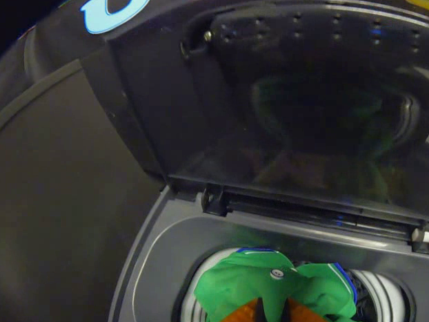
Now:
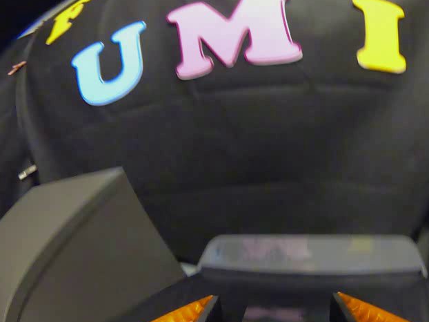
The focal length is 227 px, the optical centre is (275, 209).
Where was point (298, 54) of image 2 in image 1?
out of view
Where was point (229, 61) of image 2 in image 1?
out of view
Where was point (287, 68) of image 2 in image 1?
out of view
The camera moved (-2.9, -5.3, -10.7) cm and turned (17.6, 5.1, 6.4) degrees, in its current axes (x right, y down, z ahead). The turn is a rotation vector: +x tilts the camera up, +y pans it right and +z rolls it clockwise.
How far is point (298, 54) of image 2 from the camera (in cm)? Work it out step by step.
Match in image 1: out of view, so can't triangulate
Estimated depth ≈ 46.2 cm
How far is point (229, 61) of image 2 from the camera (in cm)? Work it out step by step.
Match in image 1: out of view, so can't triangulate
Estimated depth ≈ 48.0 cm
